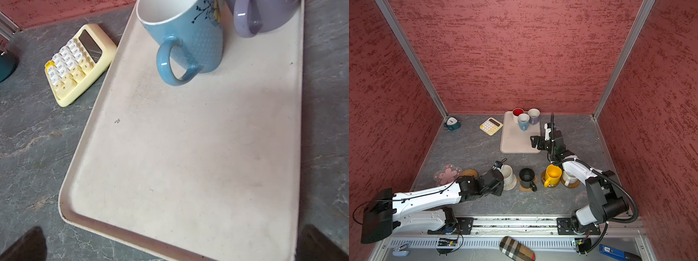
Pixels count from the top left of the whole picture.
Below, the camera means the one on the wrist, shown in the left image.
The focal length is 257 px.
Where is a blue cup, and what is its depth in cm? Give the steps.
Position in the image: (182, 25)
Edge pixels: (151, 36), (219, 8)
Size in the image = sqrt((219 - 151)^2 + (36 - 8)^2) = 74 px
True size ≈ 7.5 cm
Distance from the camera = focal length * true size / size in the image = 257 * 7.5 / 74 = 26.0 cm
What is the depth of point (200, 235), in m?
0.237
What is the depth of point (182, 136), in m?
0.296
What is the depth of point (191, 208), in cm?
25.3
